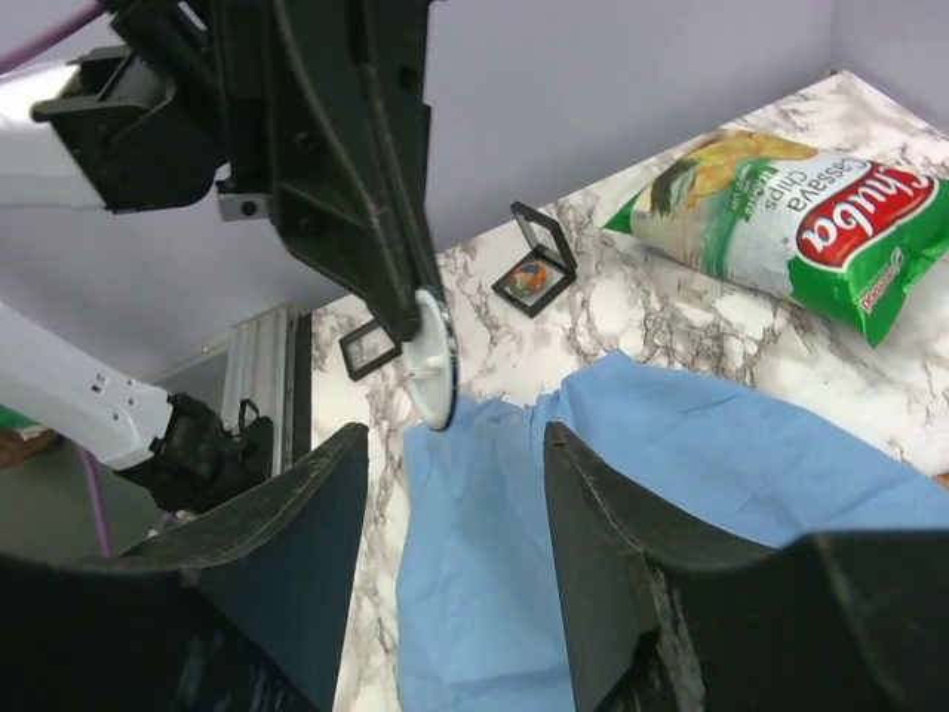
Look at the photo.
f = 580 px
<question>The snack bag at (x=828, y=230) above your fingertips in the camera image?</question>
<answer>yes</answer>
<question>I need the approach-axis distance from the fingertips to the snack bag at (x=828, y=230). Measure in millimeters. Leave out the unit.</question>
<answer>275</answer>
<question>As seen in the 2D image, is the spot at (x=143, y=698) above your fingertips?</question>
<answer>no</answer>
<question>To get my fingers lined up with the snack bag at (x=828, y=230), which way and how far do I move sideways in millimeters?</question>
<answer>right: 275</answer>
